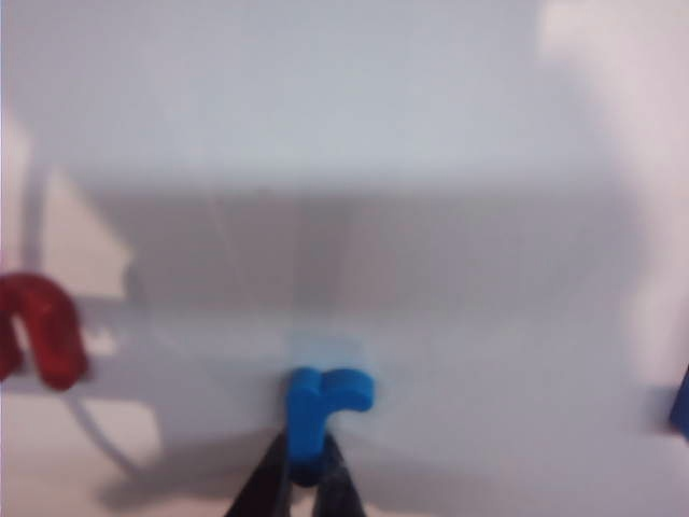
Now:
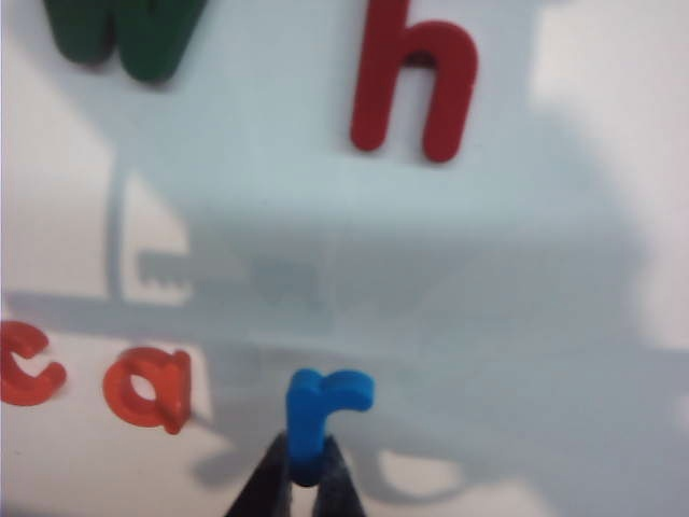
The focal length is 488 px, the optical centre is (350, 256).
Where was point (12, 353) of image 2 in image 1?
out of view
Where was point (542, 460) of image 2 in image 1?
out of view
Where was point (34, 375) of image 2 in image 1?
out of view
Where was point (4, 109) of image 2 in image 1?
out of view
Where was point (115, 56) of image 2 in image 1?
out of view
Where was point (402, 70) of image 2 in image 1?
[11, 314]
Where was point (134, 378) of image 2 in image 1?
out of view
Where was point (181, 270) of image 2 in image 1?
out of view
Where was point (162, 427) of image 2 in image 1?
out of view
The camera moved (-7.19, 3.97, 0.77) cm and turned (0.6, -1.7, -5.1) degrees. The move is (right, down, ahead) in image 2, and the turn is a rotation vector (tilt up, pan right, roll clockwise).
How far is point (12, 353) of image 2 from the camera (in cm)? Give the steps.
Same point in image 1: out of view, so can't triangulate
Depth ≈ 12.7 cm
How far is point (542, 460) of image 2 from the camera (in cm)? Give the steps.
Same point in image 1: out of view, so can't triangulate
Depth ≈ 12.2 cm
